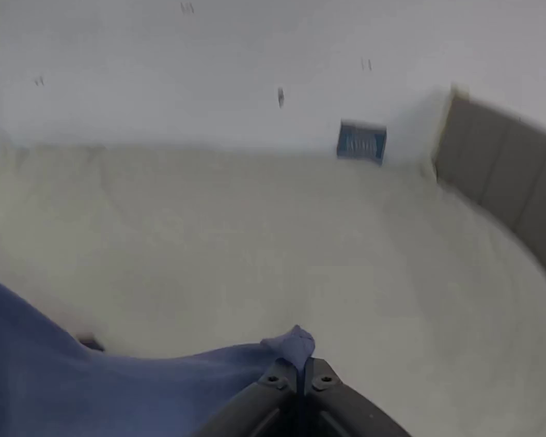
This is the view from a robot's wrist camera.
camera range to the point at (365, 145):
103 cm
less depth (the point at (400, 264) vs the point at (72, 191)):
The point at (400, 264)
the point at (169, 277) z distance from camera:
43 cm
